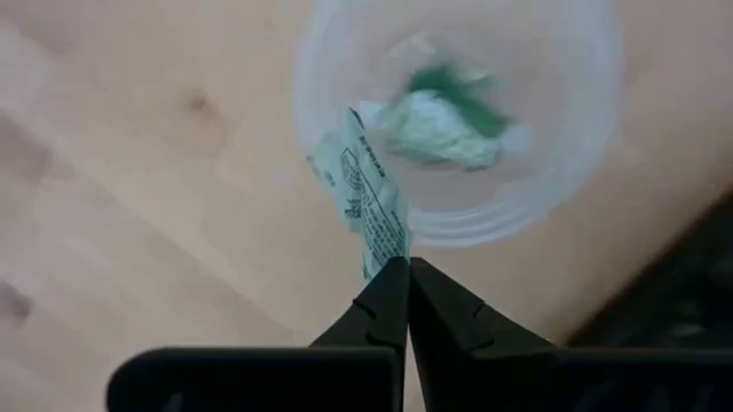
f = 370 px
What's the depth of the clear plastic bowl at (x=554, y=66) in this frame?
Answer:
16.5 centimeters
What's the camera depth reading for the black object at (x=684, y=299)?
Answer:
16.8 centimeters
